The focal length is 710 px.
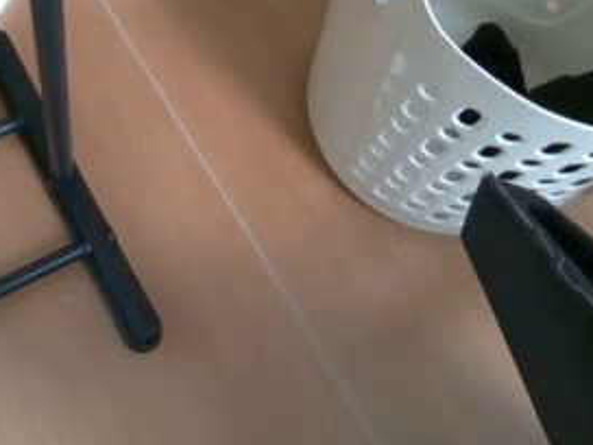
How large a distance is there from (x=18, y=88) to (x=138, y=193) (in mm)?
176

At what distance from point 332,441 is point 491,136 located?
0.349m

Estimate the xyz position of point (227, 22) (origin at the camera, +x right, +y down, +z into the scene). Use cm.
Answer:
(-8.6, -24.7, 88.5)

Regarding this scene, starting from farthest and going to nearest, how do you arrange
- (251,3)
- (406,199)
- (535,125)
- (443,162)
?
(251,3), (406,199), (443,162), (535,125)

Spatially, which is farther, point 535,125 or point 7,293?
point 7,293

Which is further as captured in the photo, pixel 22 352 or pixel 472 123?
pixel 22 352

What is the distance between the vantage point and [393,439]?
0.766 m

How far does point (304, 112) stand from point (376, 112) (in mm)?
219

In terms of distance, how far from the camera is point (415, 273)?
0.837 metres

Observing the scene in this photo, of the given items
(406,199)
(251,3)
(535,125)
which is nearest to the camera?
(535,125)

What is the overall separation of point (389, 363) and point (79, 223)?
0.361m

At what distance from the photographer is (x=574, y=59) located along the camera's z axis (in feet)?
2.979

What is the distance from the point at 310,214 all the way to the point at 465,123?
0.255m

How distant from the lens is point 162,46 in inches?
33.49

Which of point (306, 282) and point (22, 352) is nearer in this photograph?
point (22, 352)

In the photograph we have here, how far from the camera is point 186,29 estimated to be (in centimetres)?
86.7

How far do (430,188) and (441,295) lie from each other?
0.556 ft

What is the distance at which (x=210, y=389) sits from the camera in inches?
28.74

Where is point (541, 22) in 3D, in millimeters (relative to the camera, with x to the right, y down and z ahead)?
(287, -239, 926)

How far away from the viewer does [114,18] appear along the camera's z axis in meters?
0.847

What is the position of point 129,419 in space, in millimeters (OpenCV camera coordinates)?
(-167, 199, 697)

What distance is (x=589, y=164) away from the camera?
0.614 meters

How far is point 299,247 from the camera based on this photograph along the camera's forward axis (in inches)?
31.90
